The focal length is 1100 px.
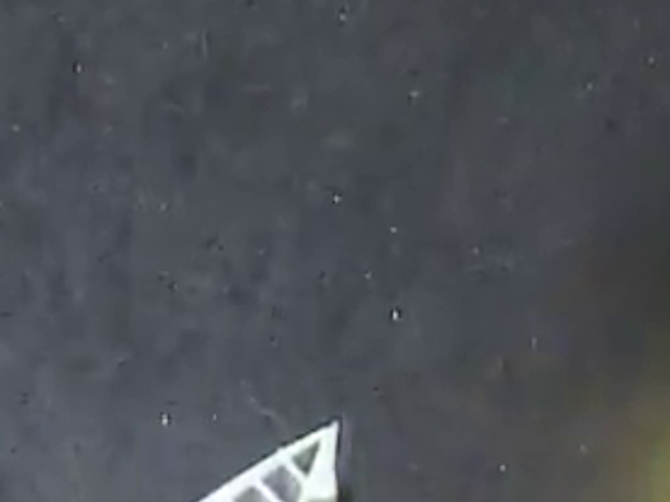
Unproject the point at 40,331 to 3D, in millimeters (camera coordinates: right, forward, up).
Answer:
(-54, 211, -15)

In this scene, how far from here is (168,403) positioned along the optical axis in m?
0.21

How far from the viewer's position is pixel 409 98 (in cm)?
19.5

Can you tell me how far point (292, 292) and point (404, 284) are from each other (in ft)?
0.07

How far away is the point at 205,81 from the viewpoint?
0.20 meters

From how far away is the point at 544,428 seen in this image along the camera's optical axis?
194 millimetres

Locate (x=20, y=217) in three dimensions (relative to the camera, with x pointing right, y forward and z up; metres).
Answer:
(-0.057, 0.210, 0.006)

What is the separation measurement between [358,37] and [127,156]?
47 mm

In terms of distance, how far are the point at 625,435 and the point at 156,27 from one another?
11.0 centimetres

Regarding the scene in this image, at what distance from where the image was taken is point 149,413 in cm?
20.8

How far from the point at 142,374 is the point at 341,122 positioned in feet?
0.20

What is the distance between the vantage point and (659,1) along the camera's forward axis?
185mm

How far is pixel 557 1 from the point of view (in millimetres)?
188

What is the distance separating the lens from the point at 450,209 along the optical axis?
0.639 ft

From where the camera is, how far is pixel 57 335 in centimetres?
21.1

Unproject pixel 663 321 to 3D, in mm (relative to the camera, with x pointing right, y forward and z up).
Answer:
(58, 188, -12)

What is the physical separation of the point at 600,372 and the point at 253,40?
0.09 metres

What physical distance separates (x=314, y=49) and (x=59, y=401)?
0.264 feet
